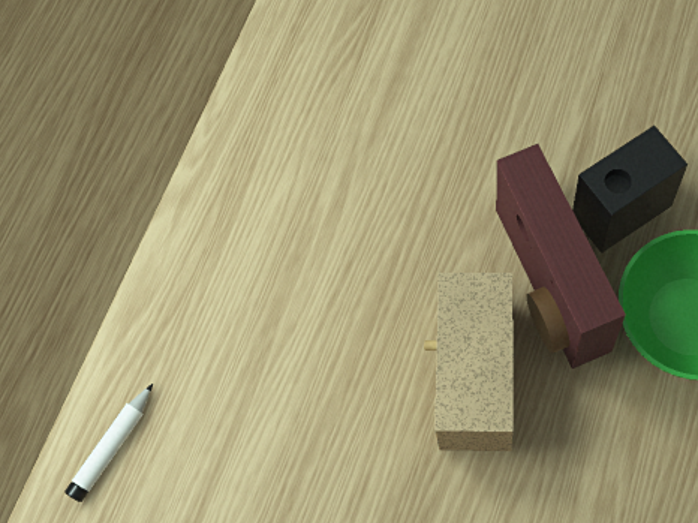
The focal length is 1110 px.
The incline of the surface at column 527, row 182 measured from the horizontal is 0 deg.
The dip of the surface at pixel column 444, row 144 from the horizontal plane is 0 deg.
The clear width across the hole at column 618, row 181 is 1.8 cm.
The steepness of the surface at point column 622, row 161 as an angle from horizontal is 1 deg.
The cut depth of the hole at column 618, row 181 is 0.9 cm.
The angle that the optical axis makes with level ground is 69 deg.
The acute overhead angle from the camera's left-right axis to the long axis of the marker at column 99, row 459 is 57 deg.
